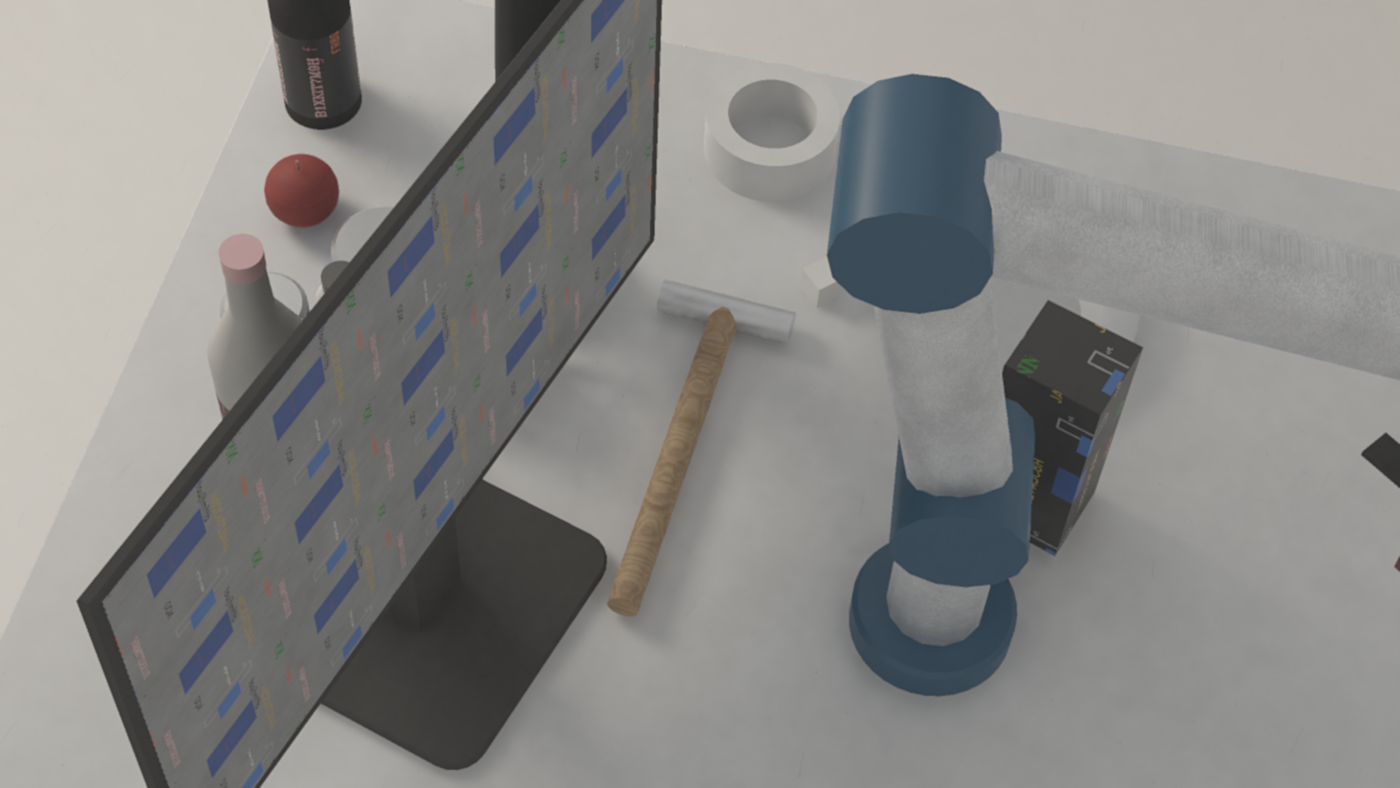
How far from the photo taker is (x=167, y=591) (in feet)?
4.286

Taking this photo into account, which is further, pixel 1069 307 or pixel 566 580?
pixel 1069 307

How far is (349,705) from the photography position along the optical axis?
173.7cm

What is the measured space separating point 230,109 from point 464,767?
1.441 m

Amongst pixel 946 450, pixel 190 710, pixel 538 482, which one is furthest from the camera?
pixel 538 482

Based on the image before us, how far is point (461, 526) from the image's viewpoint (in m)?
1.824

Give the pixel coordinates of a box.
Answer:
[1068,411]

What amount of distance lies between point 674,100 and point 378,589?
0.636 metres

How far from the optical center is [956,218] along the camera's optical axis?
4.329 feet

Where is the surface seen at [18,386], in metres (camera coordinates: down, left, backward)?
(-0.009, 0.776, -2.718)

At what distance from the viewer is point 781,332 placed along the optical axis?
1.922 m

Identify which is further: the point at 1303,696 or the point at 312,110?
the point at 312,110

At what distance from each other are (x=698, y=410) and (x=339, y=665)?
1.299 ft

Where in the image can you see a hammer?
[688, 420]

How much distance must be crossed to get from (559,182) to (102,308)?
133.9cm

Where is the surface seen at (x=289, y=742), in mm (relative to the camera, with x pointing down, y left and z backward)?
(232, 273, -1589)

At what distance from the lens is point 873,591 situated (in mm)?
1776

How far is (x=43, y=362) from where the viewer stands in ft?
8.980

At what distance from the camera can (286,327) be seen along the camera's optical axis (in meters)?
1.664
